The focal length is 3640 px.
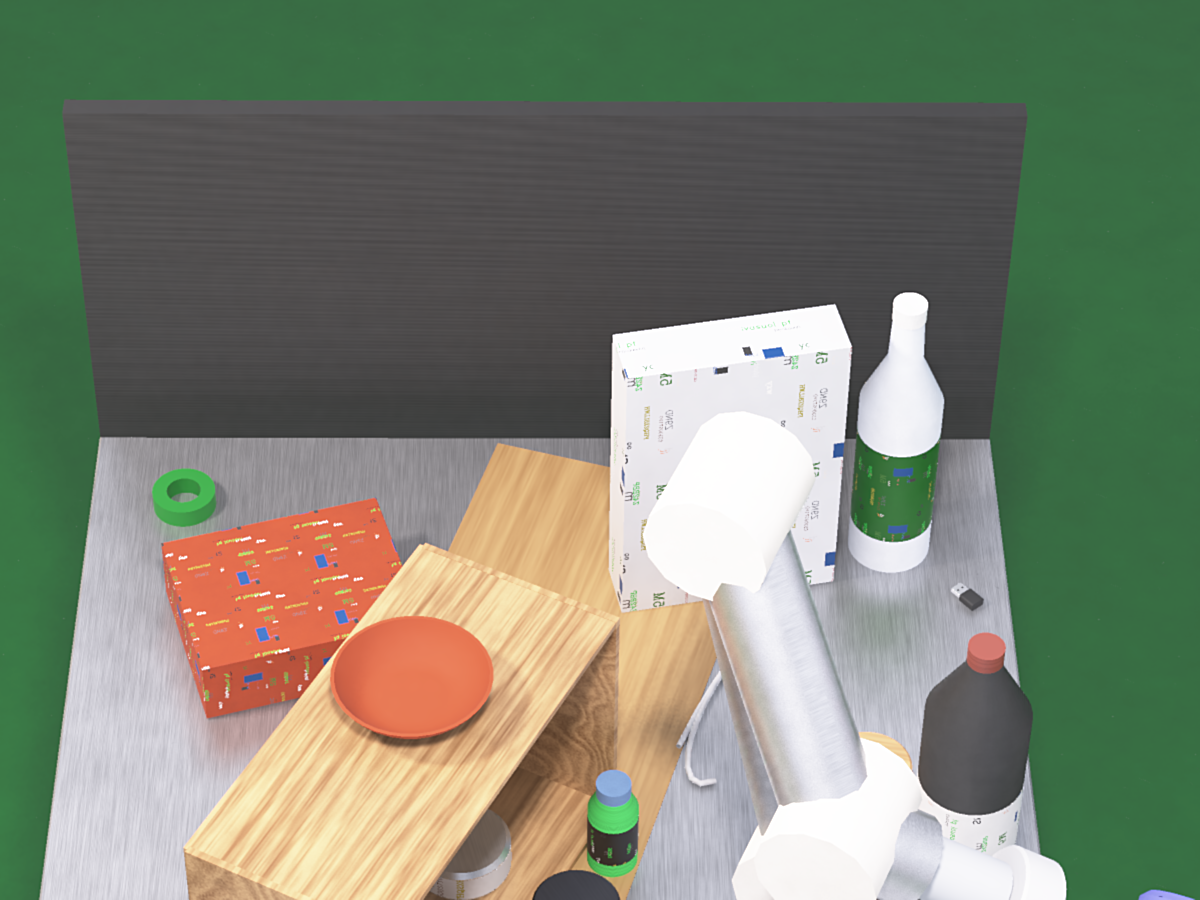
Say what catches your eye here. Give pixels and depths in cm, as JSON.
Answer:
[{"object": "bottle", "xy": [612, 825], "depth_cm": 307.5}, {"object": "box", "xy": [275, 599], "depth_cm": 326.3}]

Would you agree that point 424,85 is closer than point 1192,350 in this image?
No

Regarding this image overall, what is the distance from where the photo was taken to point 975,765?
293.2 centimetres

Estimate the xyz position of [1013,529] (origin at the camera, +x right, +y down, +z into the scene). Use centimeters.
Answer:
(50.5, 9.7, 444.6)

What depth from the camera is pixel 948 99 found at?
16.564ft

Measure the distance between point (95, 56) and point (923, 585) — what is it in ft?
6.907

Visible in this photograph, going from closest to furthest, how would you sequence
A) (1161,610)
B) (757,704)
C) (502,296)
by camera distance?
1. (757,704)
2. (502,296)
3. (1161,610)

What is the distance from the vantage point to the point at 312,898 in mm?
2799

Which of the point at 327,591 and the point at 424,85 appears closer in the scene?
the point at 327,591

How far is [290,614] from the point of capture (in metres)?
3.250

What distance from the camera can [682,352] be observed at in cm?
316.4

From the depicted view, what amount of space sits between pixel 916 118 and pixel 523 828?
744 mm

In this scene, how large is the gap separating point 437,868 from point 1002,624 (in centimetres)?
73.8

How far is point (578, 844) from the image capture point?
10.301 feet

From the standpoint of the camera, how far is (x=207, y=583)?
327.7cm

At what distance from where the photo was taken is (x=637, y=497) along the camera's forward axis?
127.76 inches

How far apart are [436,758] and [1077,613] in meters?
1.605

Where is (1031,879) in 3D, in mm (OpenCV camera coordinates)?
(328, 326, 2763)
